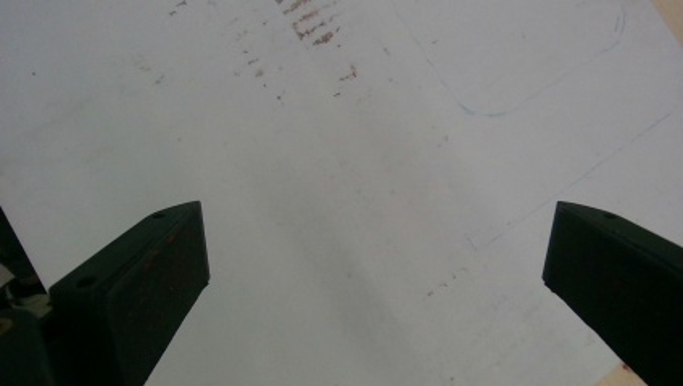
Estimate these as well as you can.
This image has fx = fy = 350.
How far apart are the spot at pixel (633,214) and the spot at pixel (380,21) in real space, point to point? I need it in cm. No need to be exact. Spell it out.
Twenty-five centimetres
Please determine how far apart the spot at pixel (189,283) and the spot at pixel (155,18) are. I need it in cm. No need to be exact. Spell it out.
Twenty-four centimetres
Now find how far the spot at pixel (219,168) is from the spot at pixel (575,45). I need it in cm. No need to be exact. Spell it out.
Thirty centimetres
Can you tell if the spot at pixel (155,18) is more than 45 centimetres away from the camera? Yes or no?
No
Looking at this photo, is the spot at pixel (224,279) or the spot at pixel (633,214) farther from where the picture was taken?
The spot at pixel (633,214)
